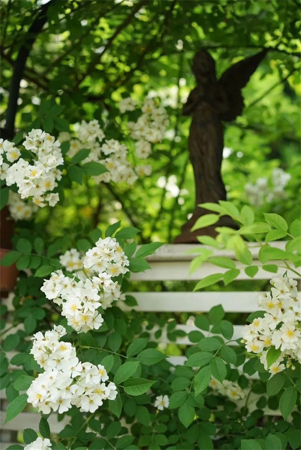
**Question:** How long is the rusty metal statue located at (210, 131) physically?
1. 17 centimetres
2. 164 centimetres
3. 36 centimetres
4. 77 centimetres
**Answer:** 3

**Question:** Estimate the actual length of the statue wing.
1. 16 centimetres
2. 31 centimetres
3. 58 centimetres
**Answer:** 1

